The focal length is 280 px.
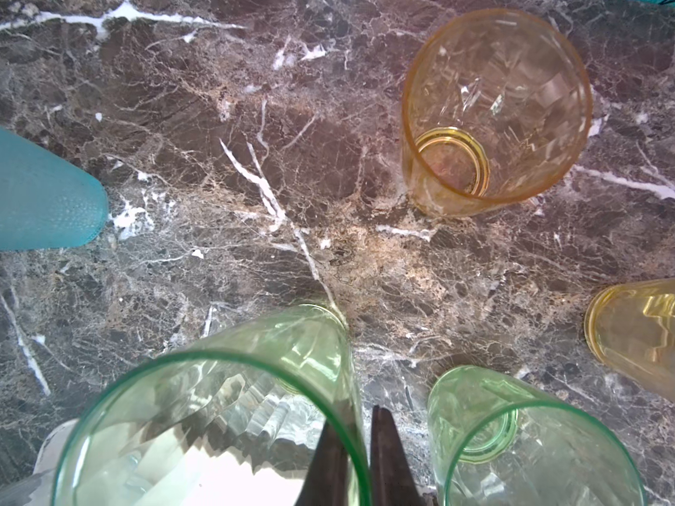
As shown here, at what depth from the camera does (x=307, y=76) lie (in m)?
0.231

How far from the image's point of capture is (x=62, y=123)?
9.87 inches

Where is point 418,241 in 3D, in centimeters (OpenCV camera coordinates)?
(6.2, -0.8, 21.3)

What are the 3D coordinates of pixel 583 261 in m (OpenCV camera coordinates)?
(0.183, 0.006, 0.200)

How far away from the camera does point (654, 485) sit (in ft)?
0.604

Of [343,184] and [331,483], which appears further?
[343,184]

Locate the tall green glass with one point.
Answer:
(225, 376)

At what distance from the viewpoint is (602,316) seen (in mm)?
180

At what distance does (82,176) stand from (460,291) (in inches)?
11.53

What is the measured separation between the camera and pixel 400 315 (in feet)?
0.692

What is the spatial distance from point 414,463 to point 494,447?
59mm

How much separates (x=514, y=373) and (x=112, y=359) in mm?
308

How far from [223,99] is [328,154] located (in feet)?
0.311

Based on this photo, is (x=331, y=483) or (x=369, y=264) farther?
(x=369, y=264)

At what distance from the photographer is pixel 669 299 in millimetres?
144

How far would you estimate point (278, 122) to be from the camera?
23.1 cm

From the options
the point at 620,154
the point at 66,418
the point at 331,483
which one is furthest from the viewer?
the point at 66,418

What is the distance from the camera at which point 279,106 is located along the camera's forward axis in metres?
0.232
